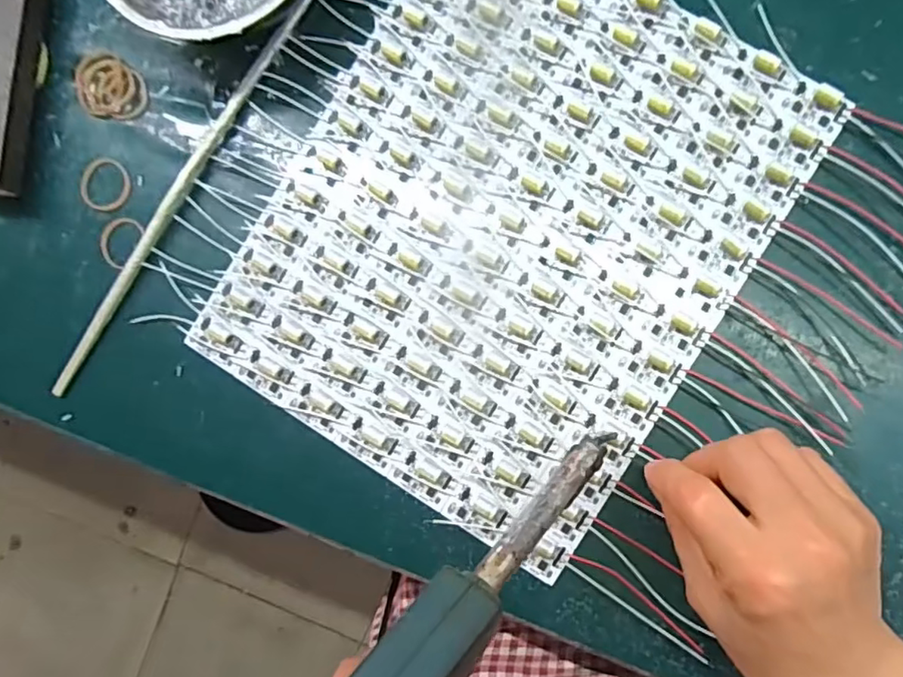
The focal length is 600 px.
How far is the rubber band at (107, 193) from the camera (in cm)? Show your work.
Edges: (106, 157), (106, 214)
Physical size ≈ 3.3 cm
Apparent size = 214 − 157 = 57 px
Depth = focal length × physical size ÷ apparent size = 600 × 3.3 ÷ 57 = 34.7 cm
